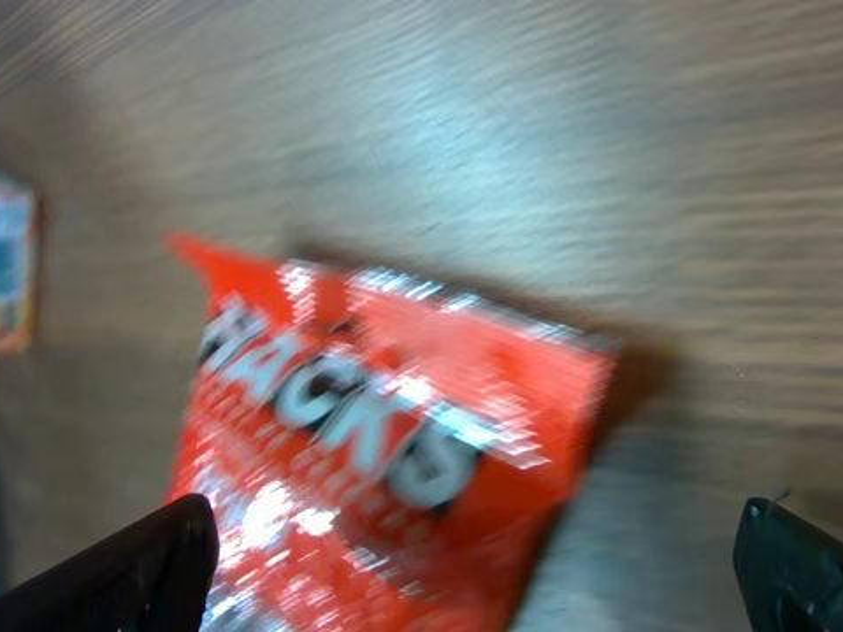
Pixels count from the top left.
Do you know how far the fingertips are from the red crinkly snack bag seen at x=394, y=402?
34 mm

